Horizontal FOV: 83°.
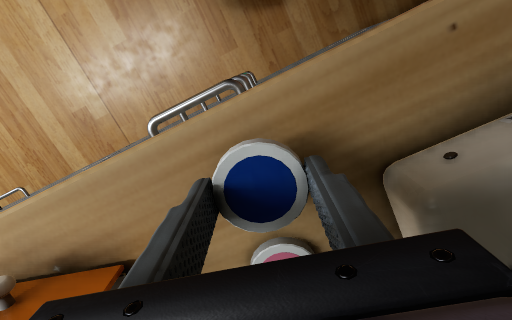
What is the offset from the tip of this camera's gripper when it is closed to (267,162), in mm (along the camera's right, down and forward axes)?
(4, -14, -16)

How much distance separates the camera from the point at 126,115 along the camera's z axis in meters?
1.046

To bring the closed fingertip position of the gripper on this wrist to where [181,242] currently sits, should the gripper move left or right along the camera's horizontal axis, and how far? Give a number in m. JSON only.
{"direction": "left", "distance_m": 0.033}

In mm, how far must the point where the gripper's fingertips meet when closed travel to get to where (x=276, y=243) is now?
80

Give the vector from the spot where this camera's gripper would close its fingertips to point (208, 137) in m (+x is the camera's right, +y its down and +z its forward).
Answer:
(-0.040, -0.033, 0.039)

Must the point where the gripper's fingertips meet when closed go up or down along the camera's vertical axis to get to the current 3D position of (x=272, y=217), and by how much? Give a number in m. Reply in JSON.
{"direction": "down", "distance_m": 0.020}

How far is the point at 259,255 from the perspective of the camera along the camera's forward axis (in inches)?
9.54

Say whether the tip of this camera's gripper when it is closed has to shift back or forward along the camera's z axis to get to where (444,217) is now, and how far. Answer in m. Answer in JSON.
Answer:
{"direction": "back", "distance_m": 0.025}

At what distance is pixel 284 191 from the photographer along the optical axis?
175 millimetres

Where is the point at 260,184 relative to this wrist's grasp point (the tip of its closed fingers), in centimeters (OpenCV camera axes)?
(0.0, -0.1, -1.2)

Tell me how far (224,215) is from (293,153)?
58 millimetres

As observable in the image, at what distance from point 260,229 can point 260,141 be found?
57mm

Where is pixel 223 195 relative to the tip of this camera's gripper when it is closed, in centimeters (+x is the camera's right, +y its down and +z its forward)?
(-2.3, 0.6, -0.9)

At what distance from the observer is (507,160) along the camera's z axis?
0.159 m

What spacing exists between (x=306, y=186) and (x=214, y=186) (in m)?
0.055

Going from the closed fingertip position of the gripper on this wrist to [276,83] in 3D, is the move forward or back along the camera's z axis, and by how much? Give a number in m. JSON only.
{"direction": "forward", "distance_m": 0.025}

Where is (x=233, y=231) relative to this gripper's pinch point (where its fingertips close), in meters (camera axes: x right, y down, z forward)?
(-0.022, 0.046, 0.064)

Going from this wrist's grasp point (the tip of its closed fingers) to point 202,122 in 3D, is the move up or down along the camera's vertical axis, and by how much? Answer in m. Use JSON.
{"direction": "up", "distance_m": 0.044}

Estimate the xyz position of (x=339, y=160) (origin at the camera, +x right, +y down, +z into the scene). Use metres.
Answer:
(0.066, 0.000, 0.228)

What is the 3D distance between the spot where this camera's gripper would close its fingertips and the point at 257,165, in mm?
20
